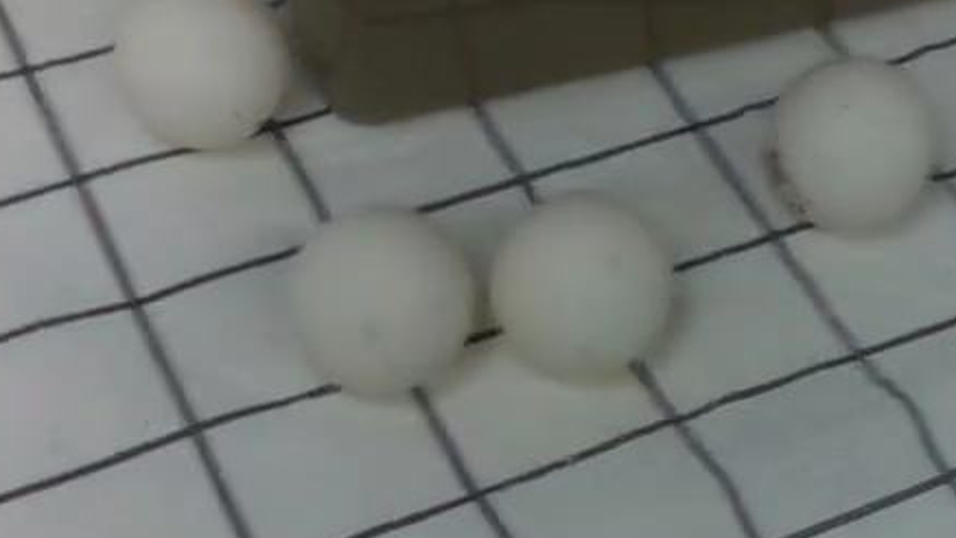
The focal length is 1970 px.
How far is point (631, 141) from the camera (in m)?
0.488
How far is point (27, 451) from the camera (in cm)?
41.7
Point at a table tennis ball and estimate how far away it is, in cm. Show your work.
Pixel: (578, 276)
Edge pixels: (516, 354), (645, 226)
Span in the image = √((645 - 516)² + (354 - 226)²) = 182 px
Real span ≈ 3.9 cm
Depth = focal length × real span / span in the image = 1970 × 3.9 / 182 = 42.2 cm
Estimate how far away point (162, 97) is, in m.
0.454
